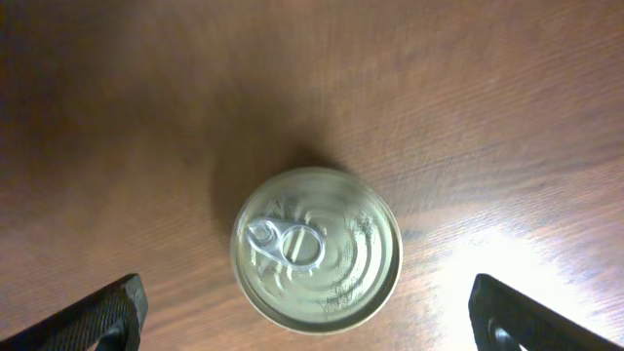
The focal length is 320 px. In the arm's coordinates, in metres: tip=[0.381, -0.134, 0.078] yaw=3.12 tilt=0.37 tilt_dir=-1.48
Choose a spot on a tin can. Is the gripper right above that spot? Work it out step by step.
Tin can: at (317, 248)
Going straight down, the gripper lands at: (314, 243)
Offset right in the image ≈ 0.001 m
Offset up in the image ≈ -0.002 m
Image right, in the arm's axes = (cos(yaw), sin(yaw)) = (cos(3.12), sin(3.12)) = (-1.000, 0.022)
Image up, in the arm's axes = (-sin(yaw), cos(yaw)) = (-0.022, -1.000)
Move = offset right * image right + offset up * image up = 0.001 * (-1.000, 0.022) + (-0.002) * (-0.022, -1.000) = (-0.001, 0.002) m
New position = tip + move = (0.381, -0.134) + (-0.001, 0.002) = (0.380, -0.132) m
Length of the move = sqrt((-0.001)^2 + 0.002^2) = 0.002 m
Lined up (within 0.02 m)? 0.002 < 0.02, so yes
